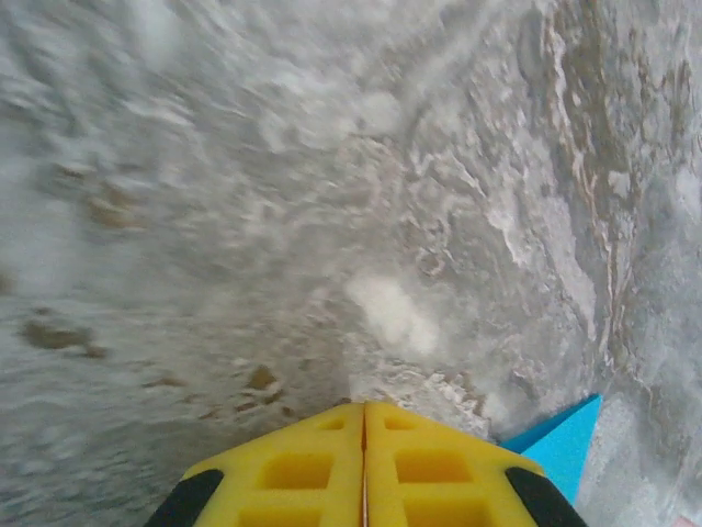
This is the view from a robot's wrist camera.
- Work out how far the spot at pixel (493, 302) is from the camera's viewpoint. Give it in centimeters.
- 11.8 cm
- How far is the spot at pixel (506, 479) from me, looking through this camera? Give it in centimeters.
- 6.0 cm
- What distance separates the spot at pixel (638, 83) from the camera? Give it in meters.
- 0.133 m
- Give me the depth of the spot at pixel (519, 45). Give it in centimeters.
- 9.9 cm
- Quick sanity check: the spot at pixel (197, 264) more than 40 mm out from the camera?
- Yes
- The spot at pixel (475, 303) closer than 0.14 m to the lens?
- Yes
